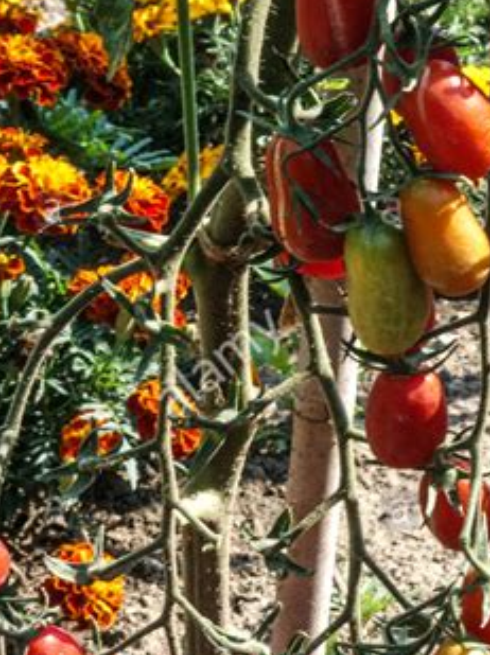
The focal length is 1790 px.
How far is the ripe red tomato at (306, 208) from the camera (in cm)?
79.4
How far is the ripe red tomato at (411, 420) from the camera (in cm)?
85.5
